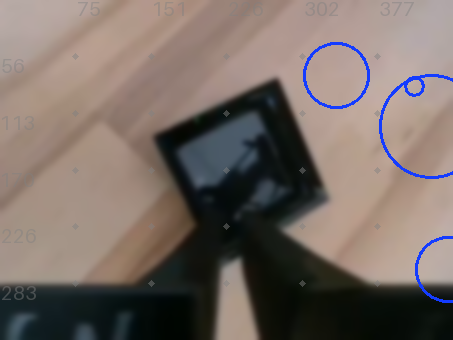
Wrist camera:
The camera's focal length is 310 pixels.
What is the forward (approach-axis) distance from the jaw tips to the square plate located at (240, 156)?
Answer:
Close to 1.2 in.
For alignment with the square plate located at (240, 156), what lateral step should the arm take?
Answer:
My estimate is 0.2 in to the right.
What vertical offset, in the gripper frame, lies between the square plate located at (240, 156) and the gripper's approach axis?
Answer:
0.7 in up.
